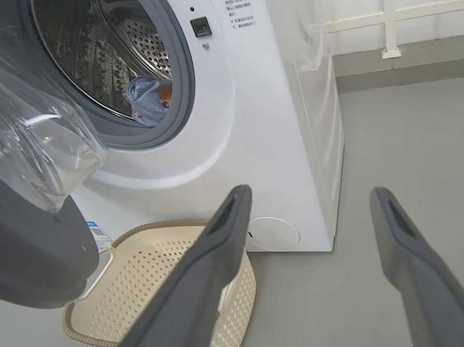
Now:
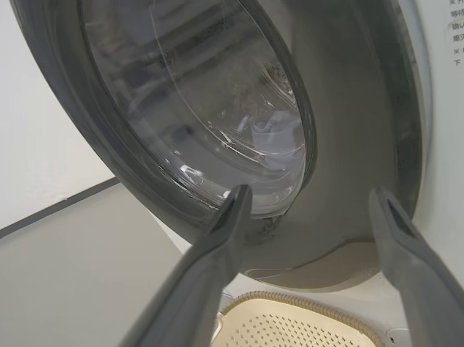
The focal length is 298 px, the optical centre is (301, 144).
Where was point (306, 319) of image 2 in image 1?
[186, 231]
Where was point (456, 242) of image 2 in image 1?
[259, 133]
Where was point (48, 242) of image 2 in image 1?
out of view
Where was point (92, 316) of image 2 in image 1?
out of view
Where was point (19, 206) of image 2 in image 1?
out of view
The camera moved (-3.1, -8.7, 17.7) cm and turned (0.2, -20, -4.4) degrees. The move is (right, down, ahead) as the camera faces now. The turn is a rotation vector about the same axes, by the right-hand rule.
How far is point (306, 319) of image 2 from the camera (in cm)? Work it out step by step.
Same point in image 1: (186, 231)
Lens distortion: small
Corrected for the turn = (186, 231) rotated by (-0.2, 20, 4.4) degrees = (289, 221)
Parallax in y = 221 - 319 = -98 px
Pixels from centre = 221 - 144 = 77 px
Depth = (focal length * move down - pixels from centre * move ahead) / parallax = (298 * (-8.7) - 77 * 17.7) / (-98) = (-2592.6 - 1362.9) / (-98) = -3955.5 / (-98) = 40.4 cm
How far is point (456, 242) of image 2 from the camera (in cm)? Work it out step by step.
Same point in image 1: (259, 133)
Lens distortion: small
Corrected for the turn = (259, 133) rotated by (-0.2, 20, 4.4) degrees = (365, 135)
Parallax in y = 135 - 242 = -107 px
Pixels from centre = 135 - 144 = -9 px
Depth = (focal length * move down - pixels from centre * move ahead) / parallax = (298 * (-8.7) - (-9) * 17.7) / (-107) = (-2592.6 - (-159.3)) / (-107) = -2433.3 / (-107) = 22.7 cm
